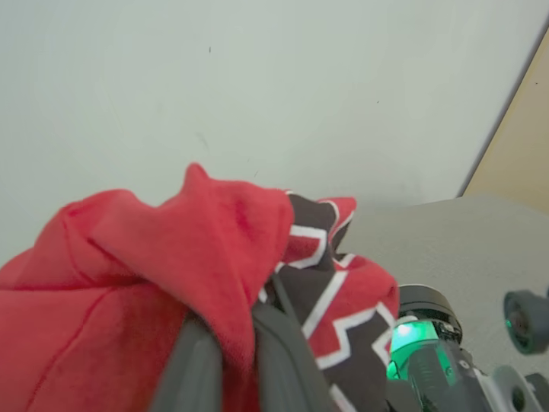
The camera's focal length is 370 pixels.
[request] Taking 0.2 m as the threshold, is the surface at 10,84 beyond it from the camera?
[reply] yes
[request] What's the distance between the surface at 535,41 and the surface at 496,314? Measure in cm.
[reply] approx 133.7 cm
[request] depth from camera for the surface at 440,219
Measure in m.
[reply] About 0.861 m.
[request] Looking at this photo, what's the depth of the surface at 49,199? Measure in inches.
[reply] I'd estimate 22.8 in.
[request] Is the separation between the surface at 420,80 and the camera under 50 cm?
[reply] no
